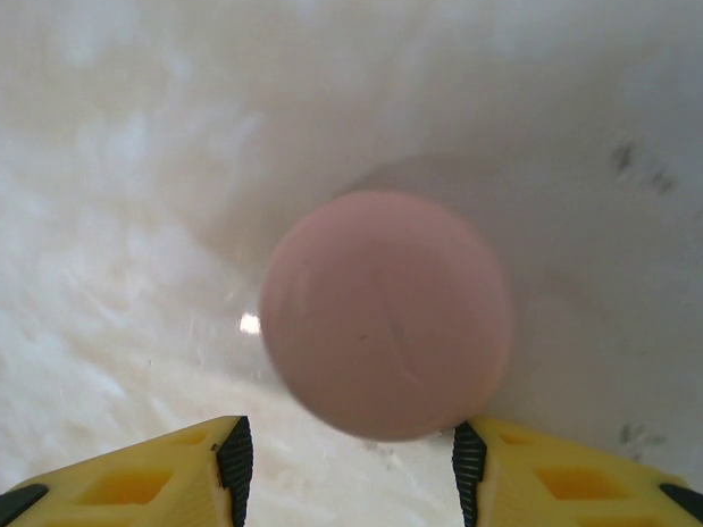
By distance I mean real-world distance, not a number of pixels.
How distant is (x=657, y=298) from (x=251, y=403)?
0.09 meters

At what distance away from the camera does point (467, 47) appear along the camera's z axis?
0.08 m

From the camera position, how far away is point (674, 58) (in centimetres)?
7.4

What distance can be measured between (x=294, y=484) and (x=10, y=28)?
0.14 m

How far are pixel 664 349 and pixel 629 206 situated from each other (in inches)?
1.11

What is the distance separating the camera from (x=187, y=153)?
105mm

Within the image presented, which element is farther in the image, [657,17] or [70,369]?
[70,369]

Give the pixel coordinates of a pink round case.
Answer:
(385, 314)

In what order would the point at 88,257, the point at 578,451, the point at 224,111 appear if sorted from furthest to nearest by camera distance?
the point at 88,257 > the point at 224,111 > the point at 578,451

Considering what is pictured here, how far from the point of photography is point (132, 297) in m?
0.12

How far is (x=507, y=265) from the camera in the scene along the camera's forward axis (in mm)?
89

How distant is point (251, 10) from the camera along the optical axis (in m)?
0.09

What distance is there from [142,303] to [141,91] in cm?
5.3

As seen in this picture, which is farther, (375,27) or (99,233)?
(99,233)

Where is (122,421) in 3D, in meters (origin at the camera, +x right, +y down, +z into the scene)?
(-0.068, 0.047, 0.130)

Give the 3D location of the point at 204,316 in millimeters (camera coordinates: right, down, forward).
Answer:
(-37, 13, 113)

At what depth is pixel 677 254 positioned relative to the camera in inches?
3.14

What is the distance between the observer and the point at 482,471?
2.97 inches
